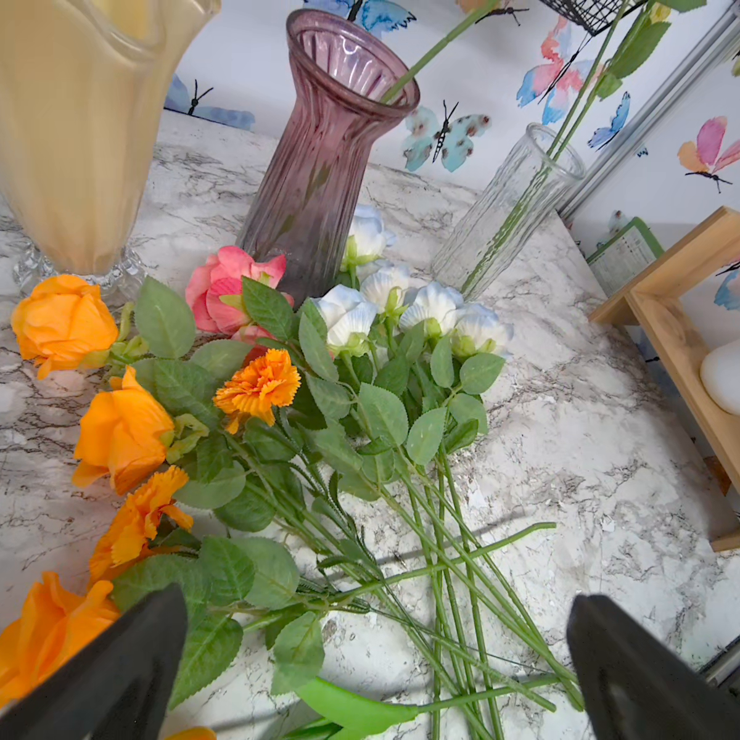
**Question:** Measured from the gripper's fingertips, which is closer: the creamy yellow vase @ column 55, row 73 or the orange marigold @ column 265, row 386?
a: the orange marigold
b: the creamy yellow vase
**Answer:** a

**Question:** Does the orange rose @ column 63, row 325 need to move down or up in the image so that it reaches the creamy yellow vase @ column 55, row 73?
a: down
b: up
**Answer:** b

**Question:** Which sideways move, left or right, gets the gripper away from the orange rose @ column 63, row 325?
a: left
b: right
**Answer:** b

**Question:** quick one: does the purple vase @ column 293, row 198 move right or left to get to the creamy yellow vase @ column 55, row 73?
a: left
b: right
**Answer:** a

